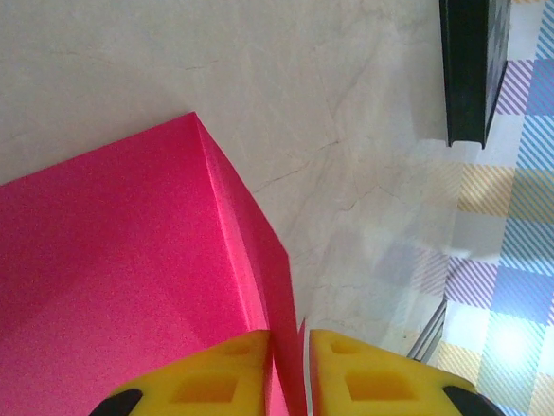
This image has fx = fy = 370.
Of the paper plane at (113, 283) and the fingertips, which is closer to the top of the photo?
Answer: The paper plane at (113, 283).
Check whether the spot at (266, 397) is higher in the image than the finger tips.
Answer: No.
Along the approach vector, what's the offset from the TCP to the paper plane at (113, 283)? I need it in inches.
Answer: 1.0 inches.
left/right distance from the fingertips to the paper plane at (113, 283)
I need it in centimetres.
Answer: Left by 5.5 centimetres.
